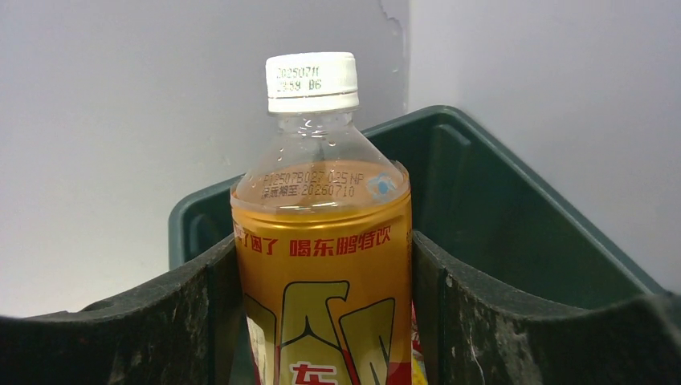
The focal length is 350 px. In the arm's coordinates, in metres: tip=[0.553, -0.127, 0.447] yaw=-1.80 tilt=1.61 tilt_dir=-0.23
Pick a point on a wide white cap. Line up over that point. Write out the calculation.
Wide white cap: pixel (311, 78)
Where the gripper would land: (327, 237)
Error right in the picture ≈ 0.005 m (as if seen from straight overhead; perspective puts the point's pixel left of the landing spot)
Error up in the picture ≈ 0.014 m
Picture right, in the arm's axes = (cos(yaw), sin(yaw)) = (cos(-1.80), sin(-1.80)) = (-0.227, -0.974)
Picture up, in the arm's axes = (-sin(yaw), cos(yaw)) = (0.974, -0.227)
Move = error right * picture right + error up * picture up = 0.005 * (-0.227, -0.974) + 0.014 * (0.974, -0.227) = (0.013, -0.008) m
Target = tip + move = (0.553, -0.127) + (0.013, -0.008) = (0.566, -0.135) m
Distance to move = sqrt(0.013^2 + (-0.008)^2) = 0.015 m
Already lined up (within 0.02 m)? 0.015 < 0.02, so yes
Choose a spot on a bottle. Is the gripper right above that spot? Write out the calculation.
Bottle: pixel (322, 194)
Where the gripper would land: (327, 237)
Error right in the picture ≈ 0.006 m
Error up in the picture ≈ -0.015 m (as if seen from straight overhead; perspective puts the point's pixel above the landing spot)
Picture right, in the arm's axes = (cos(yaw), sin(yaw)) = (cos(-1.80), sin(-1.80)) = (-0.227, -0.974)
Picture up, in the arm's axes = (-sin(yaw), cos(yaw)) = (0.974, -0.227)
Move = error right * picture right + error up * picture up = 0.006 * (-0.227, -0.974) + (-0.015) * (0.974, -0.227) = (-0.016, -0.002) m
Target = tip + move = (0.553, -0.127) + (-0.016, -0.002) = (0.537, -0.129) m
Distance to move = sqrt((-0.016)^2 + (-0.002)^2) = 0.016 m
Lined up (within 0.02 m)? 0.016 < 0.02, so yes
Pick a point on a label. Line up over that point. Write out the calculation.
Label: pixel (324, 264)
Where the gripper would land: (327, 237)
Error right in the picture ≈ 0.004 m
Error up in the picture ≈ -0.031 m
Picture right, in the arm's axes = (cos(yaw), sin(yaw)) = (cos(-1.80), sin(-1.80)) = (-0.227, -0.974)
Picture up, in the arm's axes = (-sin(yaw), cos(yaw)) = (0.974, -0.227)
Move = error right * picture right + error up * picture up = 0.004 * (-0.227, -0.974) + (-0.031) * (0.974, -0.227) = (-0.031, 0.003) m
Target = tip + move = (0.553, -0.127) + (-0.031, 0.003) = (0.522, -0.124) m
Distance to move = sqrt((-0.031)^2 + 0.003^2) = 0.031 m
Already lined up (within 0.02 m)? 0.031 >= 0.02, so no
